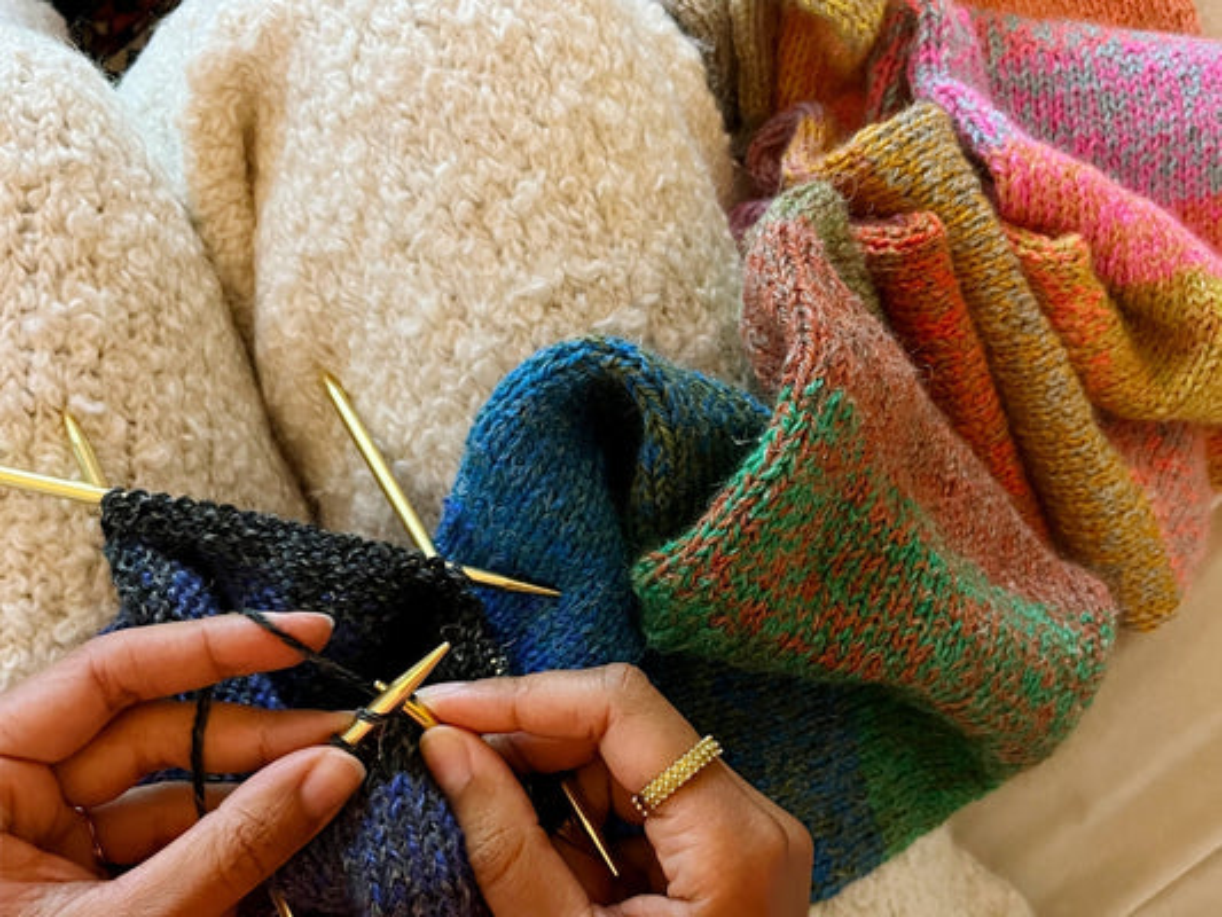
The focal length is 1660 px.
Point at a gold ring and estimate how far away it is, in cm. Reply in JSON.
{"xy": [677, 776], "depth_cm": 31.8}
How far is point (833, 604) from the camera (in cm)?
34.5
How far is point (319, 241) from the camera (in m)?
0.377
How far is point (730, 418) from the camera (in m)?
0.347
